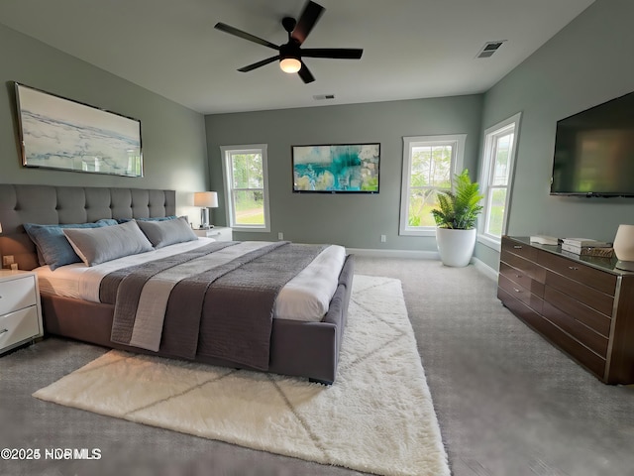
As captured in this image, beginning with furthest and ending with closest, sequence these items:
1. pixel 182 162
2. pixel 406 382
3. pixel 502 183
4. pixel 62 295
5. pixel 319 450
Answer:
1. pixel 182 162
2. pixel 502 183
3. pixel 62 295
4. pixel 406 382
5. pixel 319 450

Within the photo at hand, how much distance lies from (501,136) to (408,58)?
6.37ft

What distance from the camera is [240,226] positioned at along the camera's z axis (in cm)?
586

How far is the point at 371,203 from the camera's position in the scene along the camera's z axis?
516 cm

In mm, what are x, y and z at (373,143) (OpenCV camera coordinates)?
(1004, -1668, 4984)

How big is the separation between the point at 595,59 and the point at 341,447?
3.40 metres

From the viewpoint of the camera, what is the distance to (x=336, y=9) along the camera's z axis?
2381 mm

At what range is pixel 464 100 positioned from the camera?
4590mm

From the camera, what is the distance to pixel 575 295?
1.99m

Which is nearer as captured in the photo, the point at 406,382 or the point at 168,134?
the point at 406,382

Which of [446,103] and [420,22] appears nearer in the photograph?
[420,22]

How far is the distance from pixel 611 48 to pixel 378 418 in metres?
3.15

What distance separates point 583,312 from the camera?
1.91 metres

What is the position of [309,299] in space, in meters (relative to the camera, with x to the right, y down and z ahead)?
(-0.05, 0.39, 1.79)

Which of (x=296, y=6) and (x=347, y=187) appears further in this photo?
(x=347, y=187)

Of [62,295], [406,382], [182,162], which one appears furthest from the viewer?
[182,162]

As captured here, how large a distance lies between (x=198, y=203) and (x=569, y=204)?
4.91 meters

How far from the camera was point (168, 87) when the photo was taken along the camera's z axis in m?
4.05

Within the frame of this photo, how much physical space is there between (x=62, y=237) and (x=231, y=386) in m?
2.15

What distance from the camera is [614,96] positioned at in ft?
7.00

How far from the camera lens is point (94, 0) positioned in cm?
223

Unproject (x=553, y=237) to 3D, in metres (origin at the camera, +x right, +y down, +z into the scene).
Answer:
(2.21, 0.00, 2.65)

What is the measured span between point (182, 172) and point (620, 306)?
5432mm
